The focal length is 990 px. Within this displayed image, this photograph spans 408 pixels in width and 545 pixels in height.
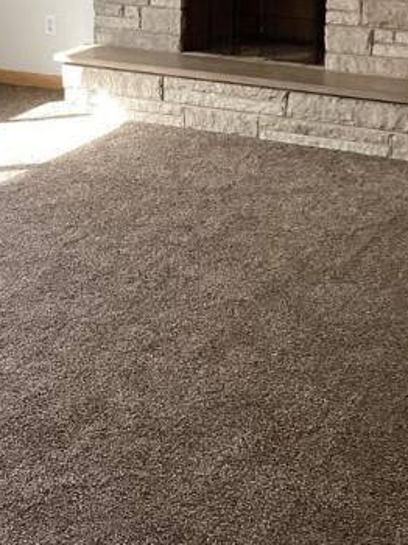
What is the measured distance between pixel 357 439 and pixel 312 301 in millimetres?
718

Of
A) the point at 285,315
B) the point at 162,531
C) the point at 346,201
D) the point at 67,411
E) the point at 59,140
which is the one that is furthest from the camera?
the point at 59,140

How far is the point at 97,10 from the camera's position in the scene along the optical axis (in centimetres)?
514

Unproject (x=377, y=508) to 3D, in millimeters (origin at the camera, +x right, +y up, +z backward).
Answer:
(379, -510, -2269)

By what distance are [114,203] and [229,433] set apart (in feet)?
5.16

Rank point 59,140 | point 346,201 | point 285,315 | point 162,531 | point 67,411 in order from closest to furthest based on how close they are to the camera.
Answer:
1. point 162,531
2. point 67,411
3. point 285,315
4. point 346,201
5. point 59,140

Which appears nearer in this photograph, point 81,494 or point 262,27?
point 81,494

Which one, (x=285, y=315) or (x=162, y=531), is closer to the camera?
(x=162, y=531)

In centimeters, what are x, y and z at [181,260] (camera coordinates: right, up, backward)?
(-8, 4, -340)

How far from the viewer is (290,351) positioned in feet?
9.41

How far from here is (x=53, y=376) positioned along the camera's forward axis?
274cm

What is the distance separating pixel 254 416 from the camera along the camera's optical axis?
258 cm

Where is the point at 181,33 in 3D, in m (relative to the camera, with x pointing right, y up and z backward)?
(-0.11, 1.21, -4.96)

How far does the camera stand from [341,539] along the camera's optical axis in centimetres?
218

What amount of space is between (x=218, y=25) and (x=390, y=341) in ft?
8.93

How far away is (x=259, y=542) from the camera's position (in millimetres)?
2170

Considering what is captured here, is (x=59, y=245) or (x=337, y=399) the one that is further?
(x=59, y=245)

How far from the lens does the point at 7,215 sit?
3760mm

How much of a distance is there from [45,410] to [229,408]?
0.47 m

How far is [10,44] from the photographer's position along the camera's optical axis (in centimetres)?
554

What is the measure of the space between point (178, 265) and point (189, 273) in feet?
0.22

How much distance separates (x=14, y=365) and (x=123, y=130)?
2.19 meters

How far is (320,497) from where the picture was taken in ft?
7.55
